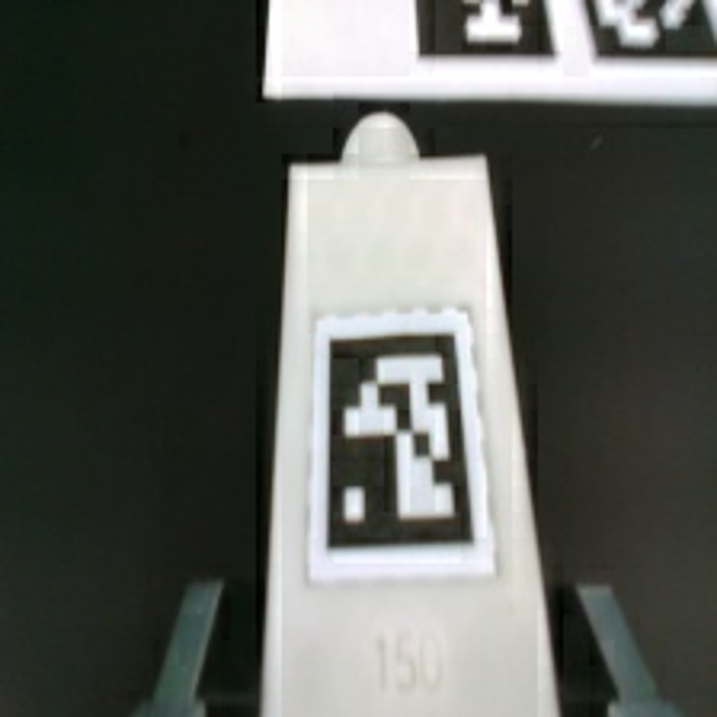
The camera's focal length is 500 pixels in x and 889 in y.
[request] Identify the one closer to the camera: the surface at <91, 625> or the marker board at <353, 40>.
A. the marker board at <353, 40>
B. the surface at <91, 625>
[reply] B.
[request] Could you estimate how far the surface at <180, 72> is from the camera?
A. 8.3 centimeters
B. 16.5 centimeters
C. 32.6 centimeters
[reply] B.
[request] How much distance separates the camera from the surface at <206, 497>?
A. 5.4 centimeters
B. 11.9 centimeters
[reply] B.
[request] Find which of the surface at <488, 107> and the surface at <222, 488> lies farther from the camera.
A. the surface at <488, 107>
B. the surface at <222, 488>
[reply] A.
[request] What's the 3D distance the marker board at <353, 40> to the surface at <91, 625>?
A. 4.8 centimeters
B. 2.9 centimeters
C. 12.5 centimeters
D. 7.7 centimeters
[reply] C.
[request] Can you tell how far the surface at <72, 398> is from the camera?
A. 2.1 centimeters
B. 12.7 centimeters
C. 3.9 centimeters
D. 7.0 centimeters
[reply] B.
[request] How far is the surface at <180, 72> away from the surface at <206, 497>?
A. 8.7 centimeters
B. 4.2 centimeters
[reply] A.
[request] camera to the surface at <174, 472> distance pls
A. 3.5 centimeters
B. 6.5 centimeters
C. 12.1 centimeters
D. 1.9 centimeters
[reply] C.
